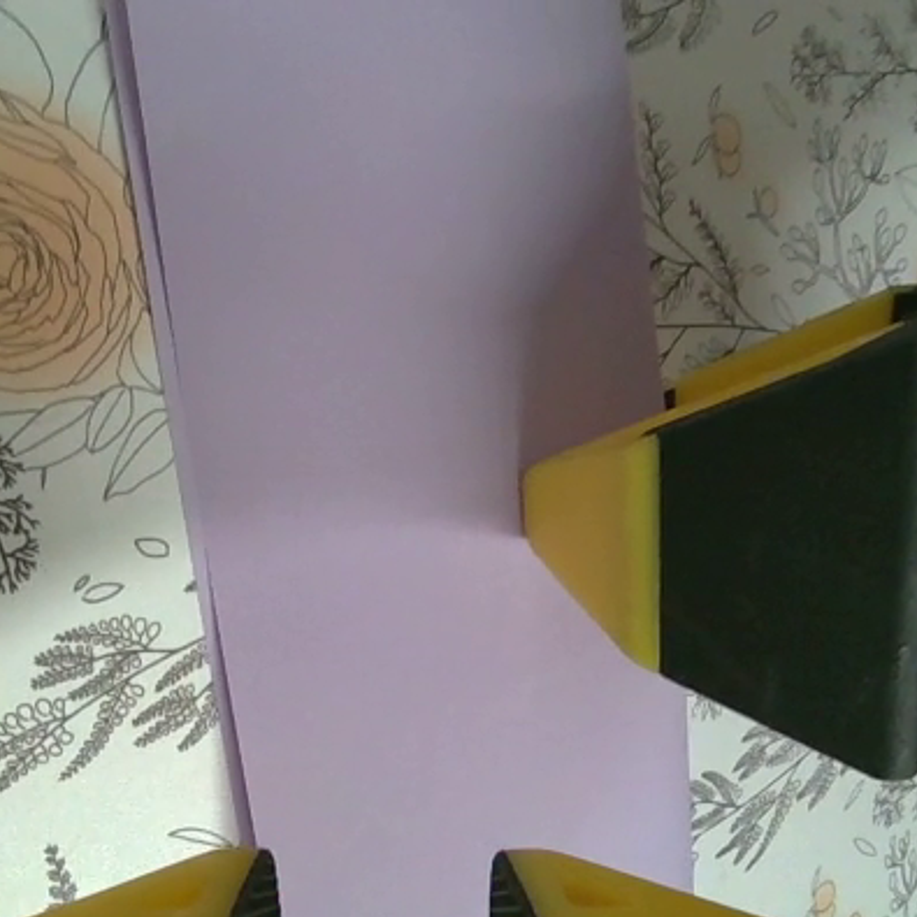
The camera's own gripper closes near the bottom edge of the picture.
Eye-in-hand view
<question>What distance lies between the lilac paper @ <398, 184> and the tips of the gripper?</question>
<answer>Estimated at 4.7 in.</answer>
